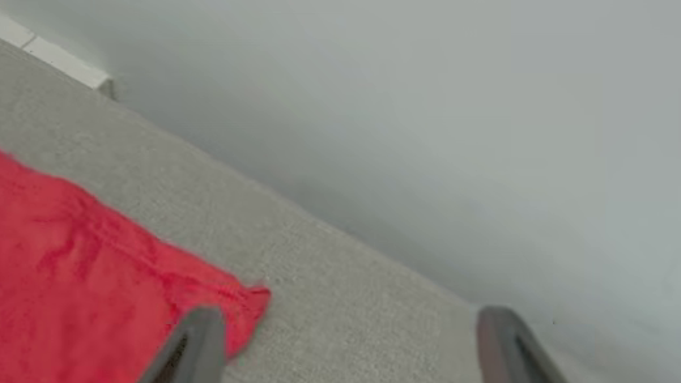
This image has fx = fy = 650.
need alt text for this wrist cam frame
A wrist camera view of two gripper fingers over a grey textured surface, with red fabric to one side and a plain pale wall behind.

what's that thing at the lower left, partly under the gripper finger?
It's a piece of red fabric, maybe a cloth or cushion cover.

please estimate depth for point (x=188, y=264)
Roughly is fine.
13 inches.

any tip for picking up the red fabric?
Pinch the corner or a raised fold, then lift slowly.

